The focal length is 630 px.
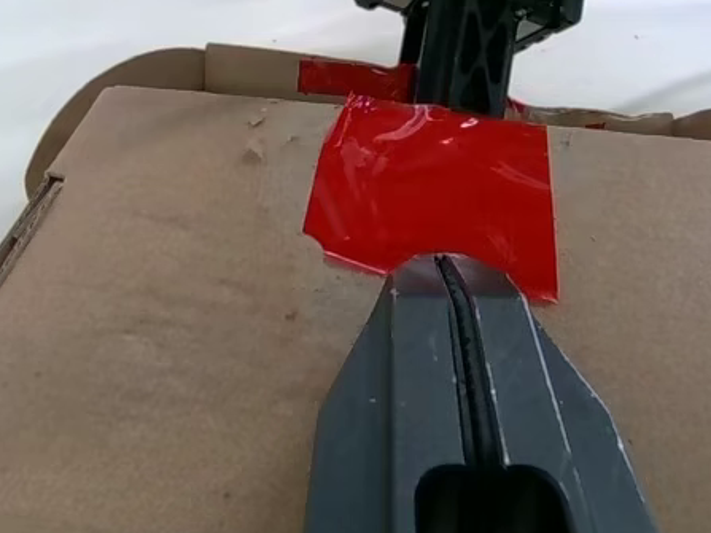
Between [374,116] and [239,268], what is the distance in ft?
0.147

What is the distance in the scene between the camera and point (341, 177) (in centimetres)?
12.1

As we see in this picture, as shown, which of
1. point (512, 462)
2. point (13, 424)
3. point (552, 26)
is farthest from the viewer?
point (552, 26)

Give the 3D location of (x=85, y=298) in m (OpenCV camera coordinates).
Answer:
(-0.045, 0.005, 0.106)

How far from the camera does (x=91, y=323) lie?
0.103m

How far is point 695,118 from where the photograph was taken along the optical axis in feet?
0.512

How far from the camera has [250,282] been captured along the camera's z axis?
0.108 metres

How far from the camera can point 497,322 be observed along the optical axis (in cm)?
7.2

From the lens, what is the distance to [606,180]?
122mm

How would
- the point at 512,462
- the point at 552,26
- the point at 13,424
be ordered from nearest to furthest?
the point at 512,462 < the point at 13,424 < the point at 552,26

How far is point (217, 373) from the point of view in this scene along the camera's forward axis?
97 mm

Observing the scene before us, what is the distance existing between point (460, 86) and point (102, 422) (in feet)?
0.371

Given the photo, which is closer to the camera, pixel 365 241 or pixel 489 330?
pixel 489 330

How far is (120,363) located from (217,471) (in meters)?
0.024

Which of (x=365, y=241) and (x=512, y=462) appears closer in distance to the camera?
(x=512, y=462)

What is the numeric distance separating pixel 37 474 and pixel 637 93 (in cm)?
25.9

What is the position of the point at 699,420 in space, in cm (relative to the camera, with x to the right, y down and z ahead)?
(5.1, 2.3, 9.1)

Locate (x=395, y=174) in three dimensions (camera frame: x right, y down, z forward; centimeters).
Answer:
(0.8, -1.8, 12.0)

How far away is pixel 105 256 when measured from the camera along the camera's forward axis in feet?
0.369

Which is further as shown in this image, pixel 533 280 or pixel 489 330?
pixel 533 280

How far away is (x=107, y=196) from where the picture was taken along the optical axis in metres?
0.122

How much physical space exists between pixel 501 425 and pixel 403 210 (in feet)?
0.202
